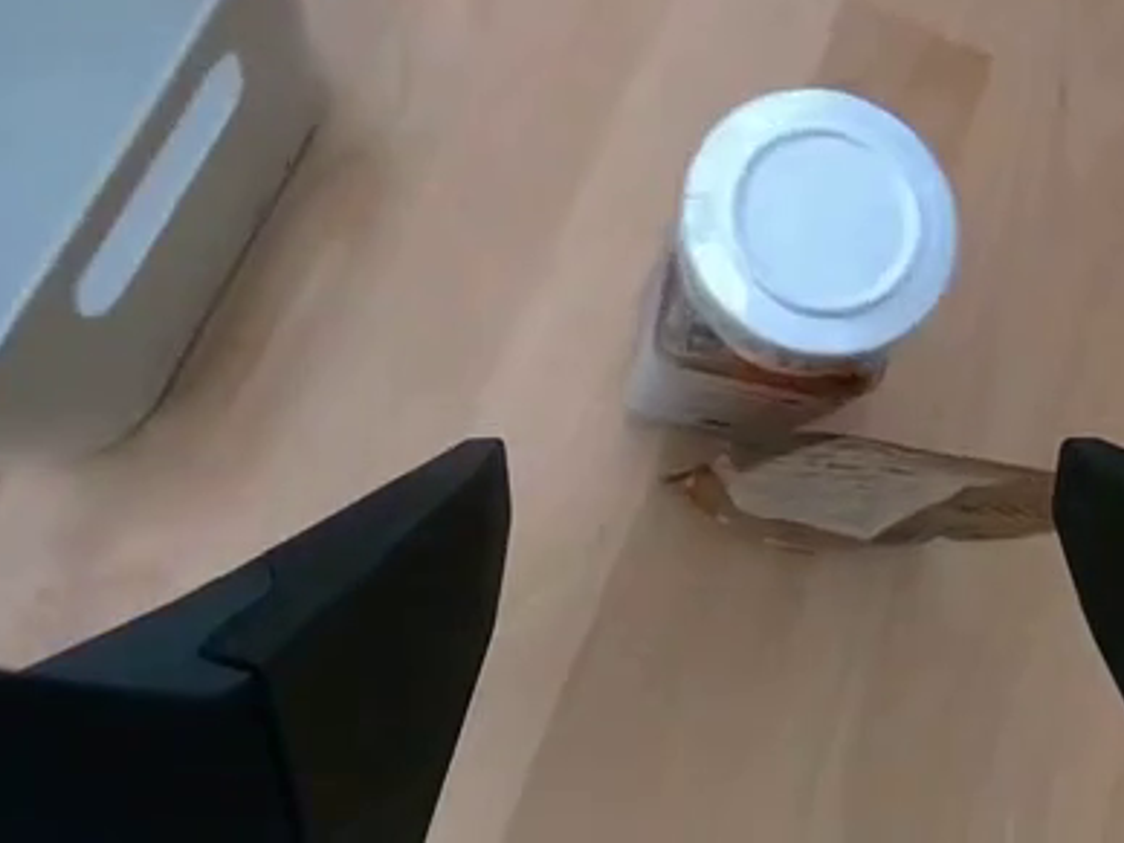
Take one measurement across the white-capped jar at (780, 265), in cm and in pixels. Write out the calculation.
Real size ≈ 4.1 cm
Edge pixels: (675, 232), (929, 313)
Size in the image = √((929 − 675)² + (313 − 232)²) = 267 px
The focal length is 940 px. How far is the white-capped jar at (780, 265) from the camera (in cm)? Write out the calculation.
Distance = focal length × real size / size in the image = 940 × 4.1 / 267 = 14.4 cm
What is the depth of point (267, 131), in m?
0.215
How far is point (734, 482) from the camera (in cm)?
18.3
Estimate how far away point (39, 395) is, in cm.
17.1
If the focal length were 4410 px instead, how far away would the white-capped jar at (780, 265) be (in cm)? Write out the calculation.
Distance = focal length × real size / size in the image = 4410 × 4.1 / 267 = 67.7 cm
